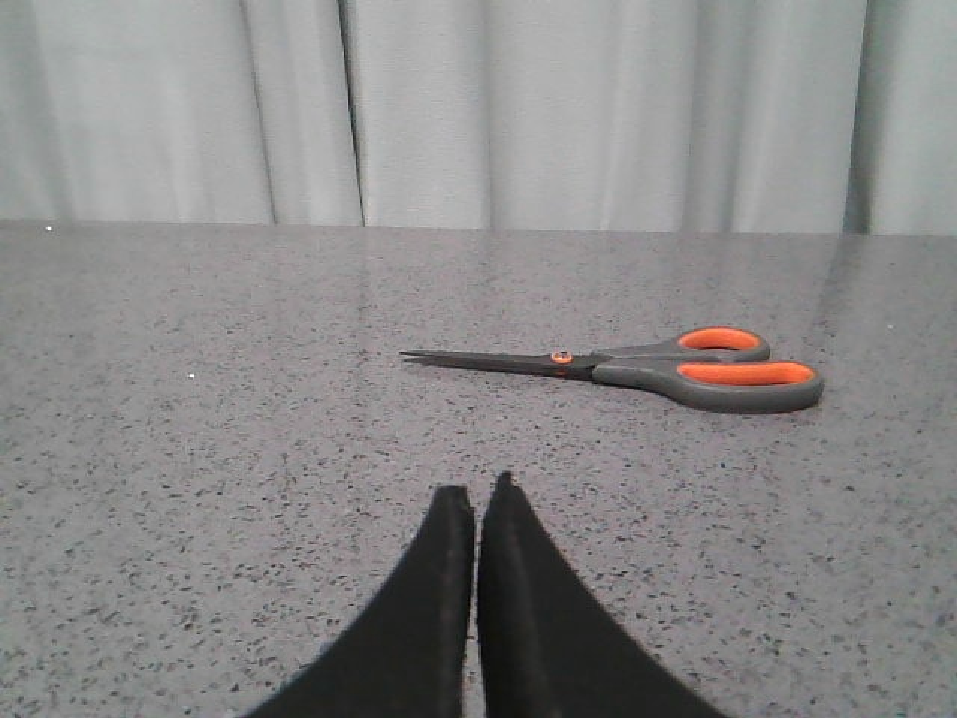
[request] gripper has to go left to reach the scissors at (712, 367)? (yes/no)
[reply] no
[request] how far is the scissors at (712, 367) in front of gripper along the direction its pointing
(Unit: millimeters) No need to be exact.
[reply] For the fingertips to be even with the scissors at (712, 367), the arm must advance 222 mm.
